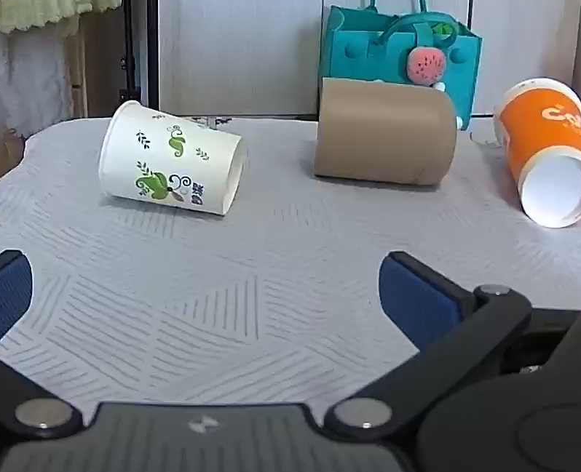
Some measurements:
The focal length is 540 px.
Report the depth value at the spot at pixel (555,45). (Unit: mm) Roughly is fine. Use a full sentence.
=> The distance between the lens and the spot at pixel (555,45) is 1180 mm.
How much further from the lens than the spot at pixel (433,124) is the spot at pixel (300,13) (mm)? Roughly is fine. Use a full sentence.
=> The additional distance from the camera to the spot at pixel (300,13), beyond the spot at pixel (433,124), is 641 mm.
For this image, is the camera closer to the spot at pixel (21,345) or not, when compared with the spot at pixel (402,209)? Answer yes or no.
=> yes
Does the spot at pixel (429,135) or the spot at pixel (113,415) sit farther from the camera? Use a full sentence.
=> Of the pair the spot at pixel (429,135) and the spot at pixel (113,415), the one farther out is the spot at pixel (429,135).
